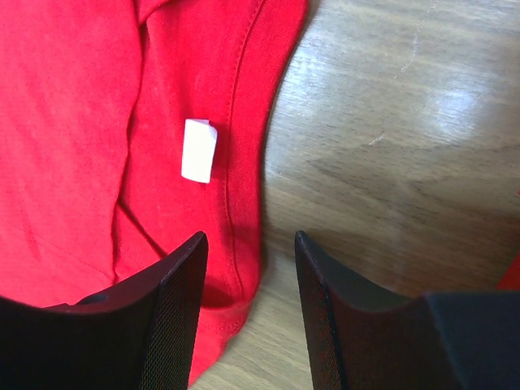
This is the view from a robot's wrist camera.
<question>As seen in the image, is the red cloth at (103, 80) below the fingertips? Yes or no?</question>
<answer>No</answer>
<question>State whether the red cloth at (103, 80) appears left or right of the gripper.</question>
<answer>left</answer>
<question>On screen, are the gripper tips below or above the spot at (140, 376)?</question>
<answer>Above</answer>
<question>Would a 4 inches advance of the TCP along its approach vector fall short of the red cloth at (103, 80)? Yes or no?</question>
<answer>No</answer>
